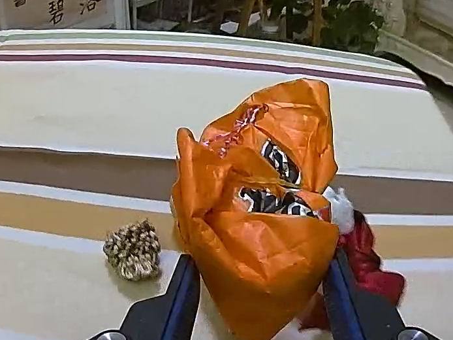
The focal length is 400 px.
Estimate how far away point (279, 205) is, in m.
0.116
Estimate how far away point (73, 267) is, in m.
0.179
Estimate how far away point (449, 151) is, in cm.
28.1
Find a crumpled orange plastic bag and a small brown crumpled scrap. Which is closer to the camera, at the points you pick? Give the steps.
Crumpled orange plastic bag: pixel (259, 211), depth ≈ 11.3 cm
Small brown crumpled scrap: pixel (133, 250), depth ≈ 18.0 cm
Compare the depths: 11.3 < 18.0
Closer: crumpled orange plastic bag
